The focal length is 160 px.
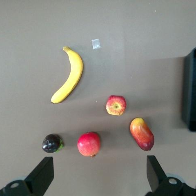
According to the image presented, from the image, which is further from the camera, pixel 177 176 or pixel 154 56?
pixel 177 176

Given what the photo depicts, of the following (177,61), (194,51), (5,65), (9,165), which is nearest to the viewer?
(194,51)

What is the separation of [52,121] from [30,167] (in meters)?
0.207

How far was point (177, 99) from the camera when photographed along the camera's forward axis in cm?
52.9

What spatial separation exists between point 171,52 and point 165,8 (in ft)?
0.451

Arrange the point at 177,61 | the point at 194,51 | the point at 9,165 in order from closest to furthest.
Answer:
the point at 194,51 → the point at 177,61 → the point at 9,165

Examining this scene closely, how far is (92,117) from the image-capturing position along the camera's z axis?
0.564 m

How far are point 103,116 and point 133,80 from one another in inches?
6.33

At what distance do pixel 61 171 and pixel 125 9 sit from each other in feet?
2.020

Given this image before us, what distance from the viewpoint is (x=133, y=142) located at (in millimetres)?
569

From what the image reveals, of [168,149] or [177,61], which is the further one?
[168,149]

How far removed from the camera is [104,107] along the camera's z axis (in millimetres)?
555

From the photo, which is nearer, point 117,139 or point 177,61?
point 177,61

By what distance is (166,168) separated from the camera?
0.579 meters

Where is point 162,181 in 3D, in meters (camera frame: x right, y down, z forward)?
(0.045, 0.057, 0.104)

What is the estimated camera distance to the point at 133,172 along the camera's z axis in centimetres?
59.2

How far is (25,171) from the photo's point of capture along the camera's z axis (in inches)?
24.52

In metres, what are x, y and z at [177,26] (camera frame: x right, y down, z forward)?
(0.254, -0.231, 0.489)

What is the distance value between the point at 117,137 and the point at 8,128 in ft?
1.294

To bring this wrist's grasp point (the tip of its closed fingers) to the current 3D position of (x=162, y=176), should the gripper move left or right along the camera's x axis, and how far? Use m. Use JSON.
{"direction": "right", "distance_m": 0.043}

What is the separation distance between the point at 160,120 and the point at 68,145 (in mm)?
346

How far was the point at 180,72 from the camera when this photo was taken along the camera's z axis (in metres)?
0.513

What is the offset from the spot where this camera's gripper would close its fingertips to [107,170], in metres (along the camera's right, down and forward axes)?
(0.032, 0.213, 0.434)

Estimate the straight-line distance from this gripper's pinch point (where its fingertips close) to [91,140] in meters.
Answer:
0.366

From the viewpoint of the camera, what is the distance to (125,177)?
598 mm

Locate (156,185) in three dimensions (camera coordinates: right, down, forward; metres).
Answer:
(0.044, 0.065, 0.114)

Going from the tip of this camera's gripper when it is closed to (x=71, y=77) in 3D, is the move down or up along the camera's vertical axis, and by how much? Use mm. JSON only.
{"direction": "up", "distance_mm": 129}
